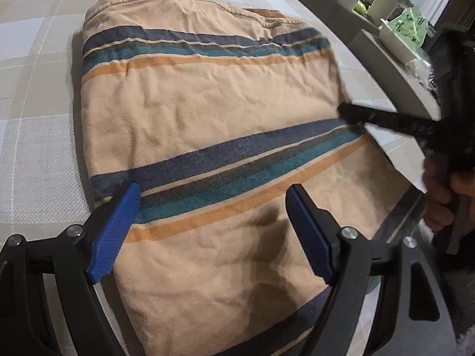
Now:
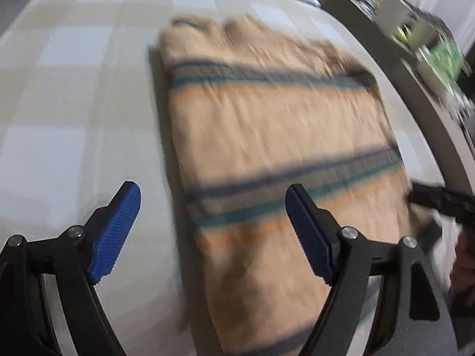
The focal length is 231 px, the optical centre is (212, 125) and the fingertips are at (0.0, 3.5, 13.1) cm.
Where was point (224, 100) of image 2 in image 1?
[132, 74]
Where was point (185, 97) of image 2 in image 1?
[89, 73]
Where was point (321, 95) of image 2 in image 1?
[259, 61]
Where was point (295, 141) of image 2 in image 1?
[221, 115]
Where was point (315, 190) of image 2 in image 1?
[254, 167]
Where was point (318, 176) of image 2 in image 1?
[255, 153]
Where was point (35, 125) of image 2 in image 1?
out of view
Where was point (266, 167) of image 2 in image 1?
[179, 148]
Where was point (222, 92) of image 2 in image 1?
[130, 65]
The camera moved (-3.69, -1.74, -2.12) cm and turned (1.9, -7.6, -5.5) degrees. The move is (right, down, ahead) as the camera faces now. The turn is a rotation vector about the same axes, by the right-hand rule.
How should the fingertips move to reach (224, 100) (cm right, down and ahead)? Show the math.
Same point in image 1: (132, 74)
Lens distortion: too large to triangulate
Estimated depth ≈ 18.9 cm
Right of the camera = (x − centre x) × depth / focal length = (224 − 212) × 18.9 / 231 = 1.0 cm
Down from the camera = (y − centre y) × depth / focal length = (100 − 125) × 18.9 / 231 = -2.0 cm
From the fingertips = (right, down, depth) − fingertips = (1.0, -2.0, 18.9) − (0.0, 3.5, 13.1) = (1.0, -5.5, 5.8) cm
Between the fingers? no
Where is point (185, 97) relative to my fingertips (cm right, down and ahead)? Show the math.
Same point in image 1: (89, 73)
Lens distortion: too large to triangulate
Estimated depth ≈ 18.0 cm
Right of the camera = (x − centre x) × depth / focal length = (185 − 212) × 18.0 / 231 = -2.1 cm
Down from the camera = (y − centre y) × depth / focal length = (97 − 125) × 18.0 / 231 = -2.2 cm
From the fingertips = (right, down, depth) − fingertips = (-2.1, -2.2, 18.0) − (0.0, 3.5, 13.1) = (-2.1, -5.7, 4.9) cm
Between the fingers? no
